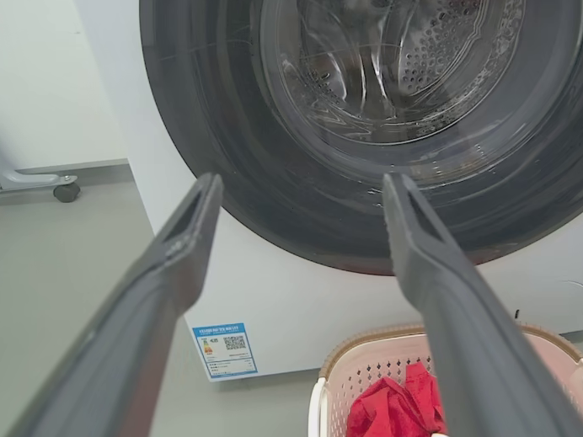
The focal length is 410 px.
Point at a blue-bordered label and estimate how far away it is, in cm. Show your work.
Pixel: (225, 349)
Endpoints: (201, 354), (250, 347)
Size in the image = √((250 - 201)² + (354 - 347)²) = 49 px
Real size ≈ 7.2 cm
Distance = focal length × real size / size in the image = 410 × 7.2 / 49 = 60.2 cm
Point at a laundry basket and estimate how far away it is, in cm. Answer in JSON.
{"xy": [375, 355], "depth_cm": 50.2}
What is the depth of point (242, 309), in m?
0.54
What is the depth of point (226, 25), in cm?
34.6
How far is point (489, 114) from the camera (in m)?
0.44
